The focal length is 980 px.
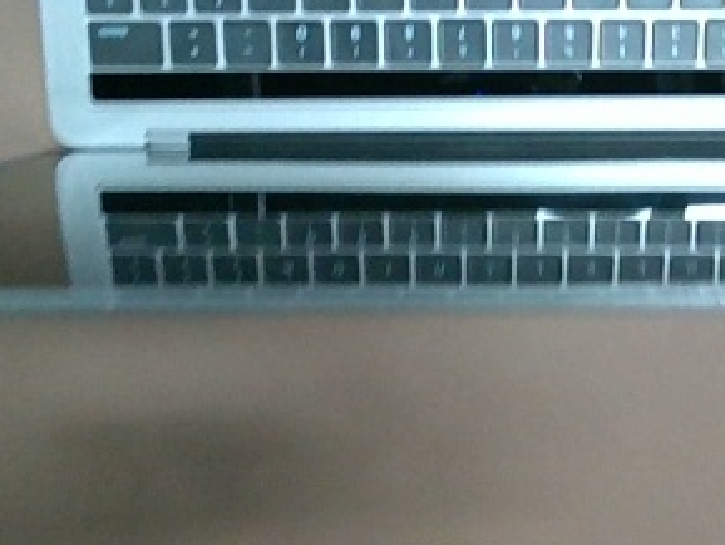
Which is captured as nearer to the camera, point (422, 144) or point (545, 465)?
point (422, 144)

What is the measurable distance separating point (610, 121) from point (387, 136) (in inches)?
3.14

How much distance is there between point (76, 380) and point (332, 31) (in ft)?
0.539

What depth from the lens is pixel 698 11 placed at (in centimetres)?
32.5

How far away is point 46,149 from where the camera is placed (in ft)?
1.215

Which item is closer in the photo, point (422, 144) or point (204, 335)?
point (422, 144)

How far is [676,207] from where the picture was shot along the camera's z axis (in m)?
0.329

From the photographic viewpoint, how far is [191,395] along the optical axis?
384mm

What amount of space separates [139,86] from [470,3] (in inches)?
4.73

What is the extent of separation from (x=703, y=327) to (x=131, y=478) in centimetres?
22.8

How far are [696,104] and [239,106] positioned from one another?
162mm

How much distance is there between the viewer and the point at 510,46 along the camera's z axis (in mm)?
335

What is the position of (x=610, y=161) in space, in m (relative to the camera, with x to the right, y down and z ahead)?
(0.090, -0.040, 0.342)

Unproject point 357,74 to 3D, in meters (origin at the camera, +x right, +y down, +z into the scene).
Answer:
(-0.001, -0.070, 0.344)

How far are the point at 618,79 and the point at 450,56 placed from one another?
60 mm

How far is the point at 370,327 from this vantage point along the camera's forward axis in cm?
37.1

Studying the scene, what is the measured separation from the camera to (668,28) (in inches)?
12.89

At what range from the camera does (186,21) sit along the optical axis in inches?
13.66

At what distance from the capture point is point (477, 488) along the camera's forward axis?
379mm

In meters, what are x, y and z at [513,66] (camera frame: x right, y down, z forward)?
(0.053, -0.073, 0.337)
